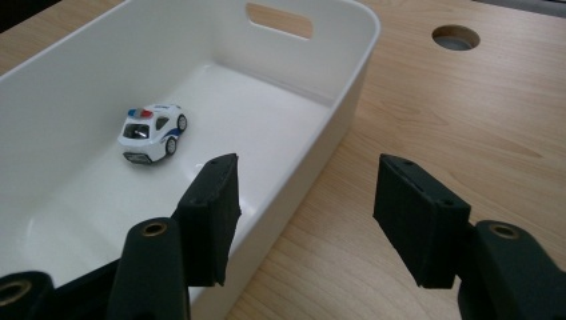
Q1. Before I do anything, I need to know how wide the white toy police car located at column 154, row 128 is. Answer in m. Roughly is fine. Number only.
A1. 0.06

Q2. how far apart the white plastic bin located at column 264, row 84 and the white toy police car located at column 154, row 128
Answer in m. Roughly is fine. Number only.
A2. 0.12

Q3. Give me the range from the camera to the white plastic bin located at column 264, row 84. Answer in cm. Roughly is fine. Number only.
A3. 30

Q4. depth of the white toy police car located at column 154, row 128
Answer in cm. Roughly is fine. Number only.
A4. 23

